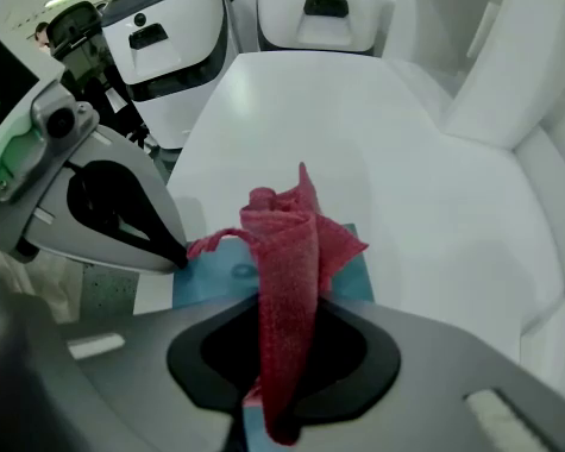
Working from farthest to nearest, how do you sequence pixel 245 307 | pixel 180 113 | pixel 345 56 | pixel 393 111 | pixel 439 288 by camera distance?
pixel 180 113 → pixel 345 56 → pixel 393 111 → pixel 439 288 → pixel 245 307

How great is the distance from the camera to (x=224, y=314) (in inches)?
2.77

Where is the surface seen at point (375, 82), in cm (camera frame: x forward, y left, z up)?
(23.7, -16.6, 25.2)

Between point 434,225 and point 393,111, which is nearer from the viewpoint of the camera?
point 434,225

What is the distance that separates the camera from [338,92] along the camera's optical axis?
22.4 cm

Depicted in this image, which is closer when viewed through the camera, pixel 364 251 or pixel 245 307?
pixel 245 307

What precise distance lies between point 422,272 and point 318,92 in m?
0.27

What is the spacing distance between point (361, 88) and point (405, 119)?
0.307 feet

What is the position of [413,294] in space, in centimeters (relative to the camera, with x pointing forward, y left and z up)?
(12.2, -10.3, -5.8)

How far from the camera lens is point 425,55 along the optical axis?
231mm

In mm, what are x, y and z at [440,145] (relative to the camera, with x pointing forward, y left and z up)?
(178, -214, 102)

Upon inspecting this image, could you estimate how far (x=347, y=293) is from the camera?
122 millimetres

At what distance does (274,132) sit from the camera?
192mm

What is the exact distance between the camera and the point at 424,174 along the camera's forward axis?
16.2cm

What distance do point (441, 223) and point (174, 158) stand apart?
1.25 metres

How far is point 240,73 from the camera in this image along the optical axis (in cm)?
26.1

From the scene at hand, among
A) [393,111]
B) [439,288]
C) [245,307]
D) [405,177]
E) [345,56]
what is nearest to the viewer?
[245,307]

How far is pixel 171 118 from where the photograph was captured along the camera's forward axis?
2.446ft

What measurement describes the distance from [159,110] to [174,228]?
38.78 inches

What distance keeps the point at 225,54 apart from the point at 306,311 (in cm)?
98.1

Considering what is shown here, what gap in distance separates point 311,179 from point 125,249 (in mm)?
155

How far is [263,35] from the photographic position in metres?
0.52
